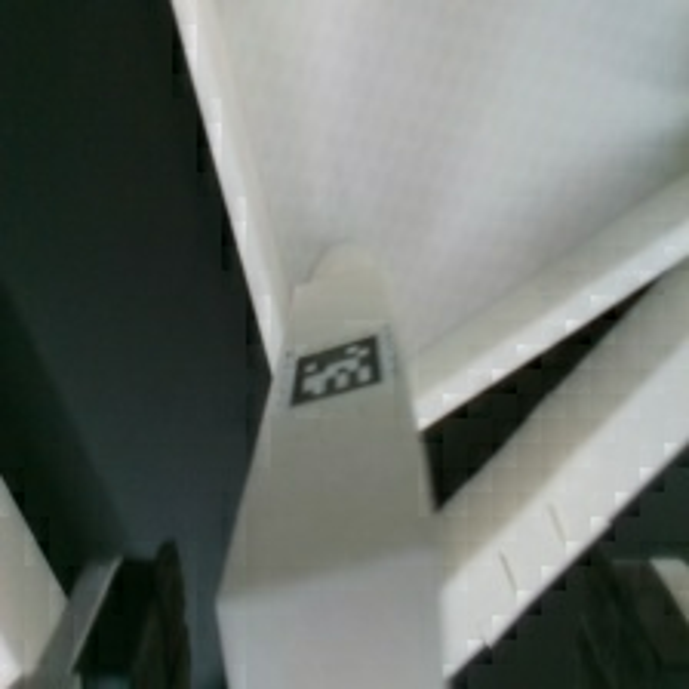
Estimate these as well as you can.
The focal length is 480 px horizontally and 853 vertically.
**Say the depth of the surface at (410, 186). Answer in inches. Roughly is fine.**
7

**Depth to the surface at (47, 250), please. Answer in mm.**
189

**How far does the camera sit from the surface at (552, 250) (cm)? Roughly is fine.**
19

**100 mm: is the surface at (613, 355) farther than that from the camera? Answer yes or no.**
yes

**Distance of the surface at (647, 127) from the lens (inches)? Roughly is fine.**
7

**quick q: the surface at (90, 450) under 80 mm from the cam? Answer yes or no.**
no

